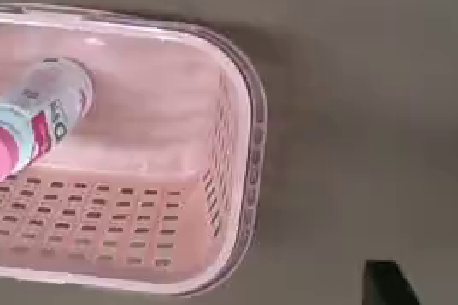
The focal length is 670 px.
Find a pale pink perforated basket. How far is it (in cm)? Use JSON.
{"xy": [142, 203], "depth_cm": 59.8}
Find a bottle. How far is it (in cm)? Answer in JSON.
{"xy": [36, 113], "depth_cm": 47.7}
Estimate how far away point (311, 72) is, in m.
0.624
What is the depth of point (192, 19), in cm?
61.7
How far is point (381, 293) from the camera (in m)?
0.121
